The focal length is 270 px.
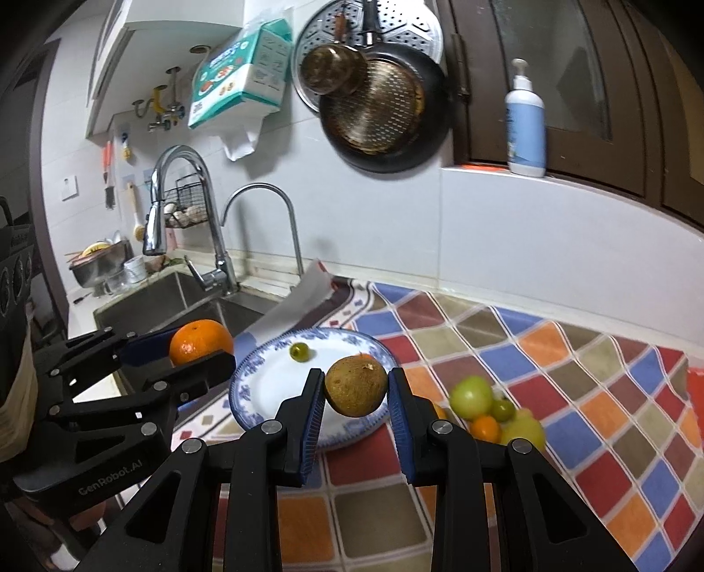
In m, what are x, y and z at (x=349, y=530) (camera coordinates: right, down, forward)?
(-0.006, 0.192, 0.169)

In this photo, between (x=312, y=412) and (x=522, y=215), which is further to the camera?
(x=522, y=215)

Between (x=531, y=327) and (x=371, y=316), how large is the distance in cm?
26.9

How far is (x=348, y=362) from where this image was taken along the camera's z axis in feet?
0.386

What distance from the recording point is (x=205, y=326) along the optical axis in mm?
141

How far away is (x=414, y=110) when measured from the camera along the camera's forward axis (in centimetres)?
29.4

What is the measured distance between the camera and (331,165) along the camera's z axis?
1.473ft

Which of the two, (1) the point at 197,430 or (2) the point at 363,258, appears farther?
(2) the point at 363,258

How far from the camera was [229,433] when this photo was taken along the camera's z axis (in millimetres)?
262

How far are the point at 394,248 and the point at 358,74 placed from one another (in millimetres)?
299

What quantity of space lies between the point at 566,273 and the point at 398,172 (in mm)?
309

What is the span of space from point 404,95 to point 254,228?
484 millimetres

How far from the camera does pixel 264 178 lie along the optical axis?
0.545 metres

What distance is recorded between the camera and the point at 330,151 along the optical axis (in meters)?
0.436

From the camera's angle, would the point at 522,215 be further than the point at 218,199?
No

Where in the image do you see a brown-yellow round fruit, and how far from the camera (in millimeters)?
(356,387), 110 millimeters

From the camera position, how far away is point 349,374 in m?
0.113

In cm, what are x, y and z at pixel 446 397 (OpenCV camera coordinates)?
(10.7, 11.3, 29.7)
